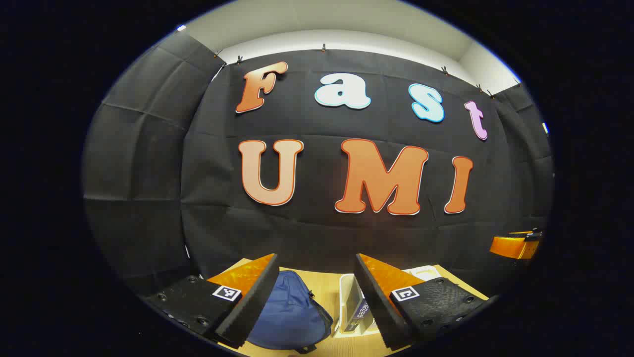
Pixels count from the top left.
Point x=223, y=280 appears at a camera distance of 7.4 cm.
The camera sees point x=257, y=249 at a depth of 71.6 cm.
Point x=427, y=251 lies at roughly 60.5 cm from the camera.
Straight-line distance, point x=222, y=139 to point x=257, y=249: 65.8 cm.
Measured from the camera, point x=222, y=139 is 65.9 cm away.
The camera sees point x=186, y=159 at a depth of 58.1 cm.
From the lens, point x=328, y=267 is about 69.1 cm away.
Point x=188, y=174 has a depth from the camera of 59.1 cm.
